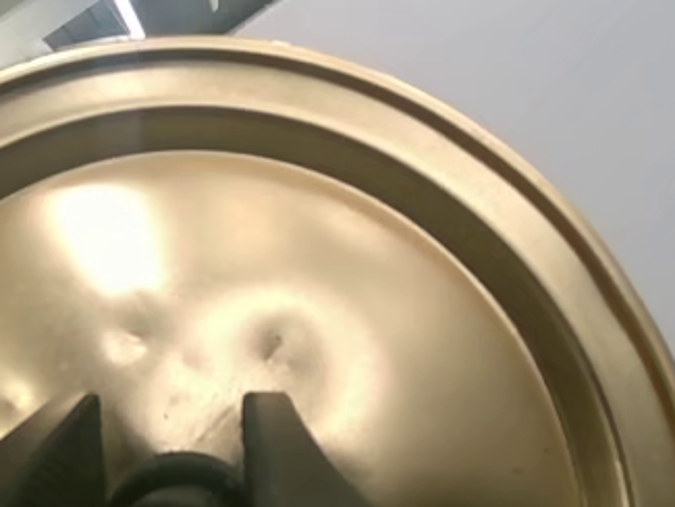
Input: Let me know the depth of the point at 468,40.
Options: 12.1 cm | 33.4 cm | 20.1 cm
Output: 20.1 cm
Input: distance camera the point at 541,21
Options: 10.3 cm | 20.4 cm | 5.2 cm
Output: 20.4 cm
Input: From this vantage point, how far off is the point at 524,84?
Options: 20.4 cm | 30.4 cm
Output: 20.4 cm
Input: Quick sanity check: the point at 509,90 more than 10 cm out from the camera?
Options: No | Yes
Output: Yes
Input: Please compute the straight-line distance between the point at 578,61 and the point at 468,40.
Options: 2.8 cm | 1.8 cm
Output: 2.8 cm
